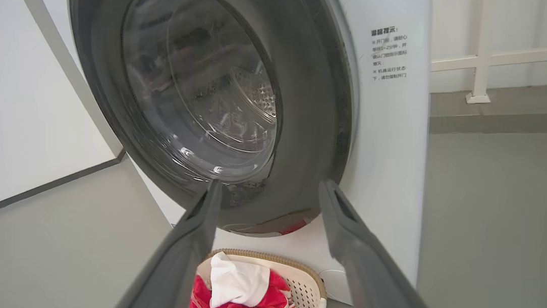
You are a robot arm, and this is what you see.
As the crow flies, the printed label at pixel column 388, row 53 to pixel column 31, row 62 is 1984 millimetres.
From the viewpoint of this photo, pixel column 31, row 62 is 1388 millimetres away.
The printed label at pixel column 388, row 53 is at a depth of 242 millimetres.
Pixel column 39, row 93 appears at a camera distance of 1475 millimetres.
Pixel column 109, row 257 and pixel column 311, row 43 are 1002 millimetres apart.
Pixel column 270, row 271 lies at roughly 494 millimetres from the camera.
